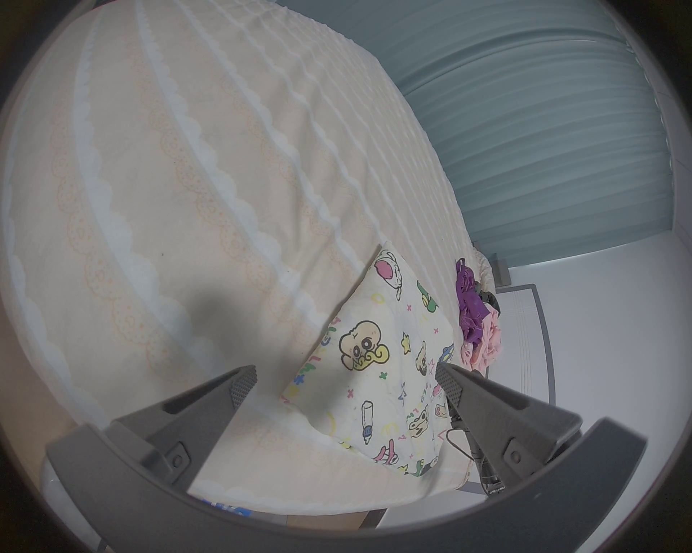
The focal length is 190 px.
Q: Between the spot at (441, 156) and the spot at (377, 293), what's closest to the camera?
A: spot at (377, 293)
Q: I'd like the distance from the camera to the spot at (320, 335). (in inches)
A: 5.8
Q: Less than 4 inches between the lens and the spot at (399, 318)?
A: no
